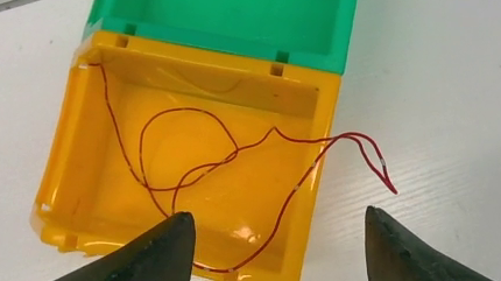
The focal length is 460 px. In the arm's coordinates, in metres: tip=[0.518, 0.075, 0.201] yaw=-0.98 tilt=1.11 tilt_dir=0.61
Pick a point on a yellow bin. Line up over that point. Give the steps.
Yellow bin: at (94, 204)
Where the gripper would land: (293, 239)
Gap right in the picture: about -0.140 m
Gap up in the picture: about 0.030 m
Picture right, in the arm's axes = (cos(yaw), sin(yaw)) = (cos(-0.98), sin(-0.98)) = (0.557, -0.830)
Picture up, in the arm's axes = (-sin(yaw), cos(yaw)) = (0.830, 0.557)
Move = gap right * picture right + gap up * picture up = -0.140 * (0.557, -0.830) + 0.030 * (0.830, 0.557) = (-0.053, 0.133) m
New position = tip + move = (0.518, 0.075) + (-0.053, 0.133) = (0.465, 0.208) m
Distance to move = sqrt((-0.053)^2 + 0.133^2) = 0.143 m
Lined up before the move (within 0.02 m)? 0.143 >= 0.02, so no
